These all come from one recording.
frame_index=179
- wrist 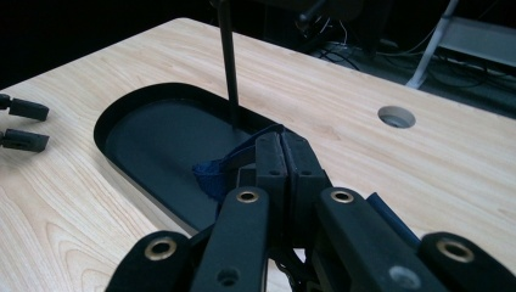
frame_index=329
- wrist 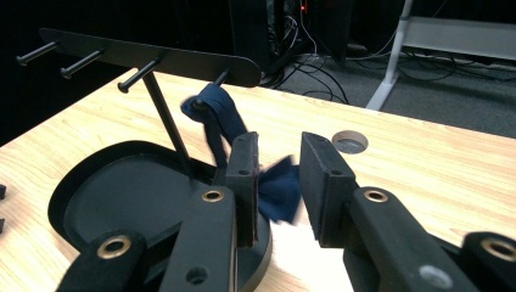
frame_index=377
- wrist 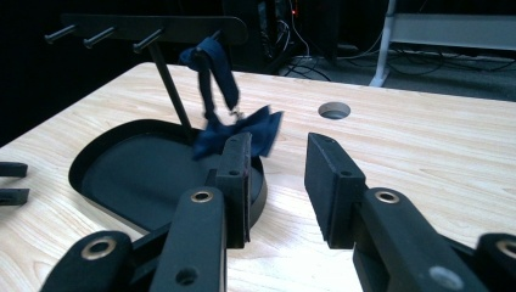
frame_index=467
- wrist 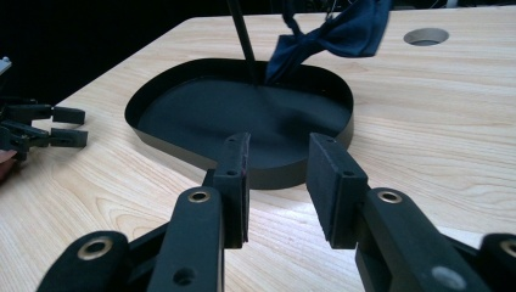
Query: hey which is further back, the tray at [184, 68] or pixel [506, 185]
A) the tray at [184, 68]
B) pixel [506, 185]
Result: A) the tray at [184, 68]
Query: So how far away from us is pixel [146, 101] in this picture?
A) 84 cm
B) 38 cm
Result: B) 38 cm
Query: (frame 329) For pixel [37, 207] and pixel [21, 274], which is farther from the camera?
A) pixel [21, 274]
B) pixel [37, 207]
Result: B) pixel [37, 207]
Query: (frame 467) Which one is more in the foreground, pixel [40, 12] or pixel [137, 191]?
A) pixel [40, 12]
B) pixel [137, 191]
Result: B) pixel [137, 191]
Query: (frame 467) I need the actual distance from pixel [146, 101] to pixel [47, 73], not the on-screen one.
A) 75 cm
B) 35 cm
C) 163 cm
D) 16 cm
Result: A) 75 cm
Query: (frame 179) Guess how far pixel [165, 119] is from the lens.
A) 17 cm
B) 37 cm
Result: B) 37 cm
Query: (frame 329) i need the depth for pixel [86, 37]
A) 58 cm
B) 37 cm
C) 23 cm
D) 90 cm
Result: C) 23 cm
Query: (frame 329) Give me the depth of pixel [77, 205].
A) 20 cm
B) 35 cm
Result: B) 35 cm
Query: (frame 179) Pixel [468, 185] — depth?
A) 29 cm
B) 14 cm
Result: A) 29 cm
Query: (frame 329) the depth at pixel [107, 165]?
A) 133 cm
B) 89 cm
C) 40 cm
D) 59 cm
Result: C) 40 cm
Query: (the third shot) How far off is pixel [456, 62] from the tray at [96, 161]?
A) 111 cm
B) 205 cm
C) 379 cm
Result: B) 205 cm
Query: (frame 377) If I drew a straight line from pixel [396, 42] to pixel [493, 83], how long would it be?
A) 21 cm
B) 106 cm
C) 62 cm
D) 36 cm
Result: C) 62 cm
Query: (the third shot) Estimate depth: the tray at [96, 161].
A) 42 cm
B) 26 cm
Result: A) 42 cm
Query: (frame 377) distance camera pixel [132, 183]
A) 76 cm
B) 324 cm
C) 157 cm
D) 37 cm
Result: D) 37 cm
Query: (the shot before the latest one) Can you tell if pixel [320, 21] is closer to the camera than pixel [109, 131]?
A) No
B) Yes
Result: A) No
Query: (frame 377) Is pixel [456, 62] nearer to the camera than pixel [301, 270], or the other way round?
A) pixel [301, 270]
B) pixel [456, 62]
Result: A) pixel [301, 270]
